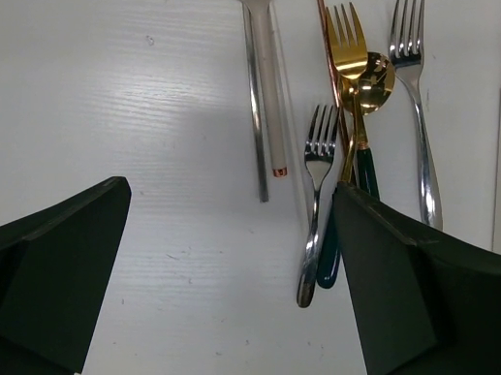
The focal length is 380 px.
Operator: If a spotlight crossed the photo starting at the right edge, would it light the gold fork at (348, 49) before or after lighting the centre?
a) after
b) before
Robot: b) before
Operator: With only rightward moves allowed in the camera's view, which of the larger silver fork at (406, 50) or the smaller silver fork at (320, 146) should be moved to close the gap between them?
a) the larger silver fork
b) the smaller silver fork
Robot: b) the smaller silver fork
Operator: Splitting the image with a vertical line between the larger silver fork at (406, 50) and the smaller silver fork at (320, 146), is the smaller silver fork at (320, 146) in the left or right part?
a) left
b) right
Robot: a) left
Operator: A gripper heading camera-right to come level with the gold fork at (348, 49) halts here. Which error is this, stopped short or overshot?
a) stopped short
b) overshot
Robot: a) stopped short
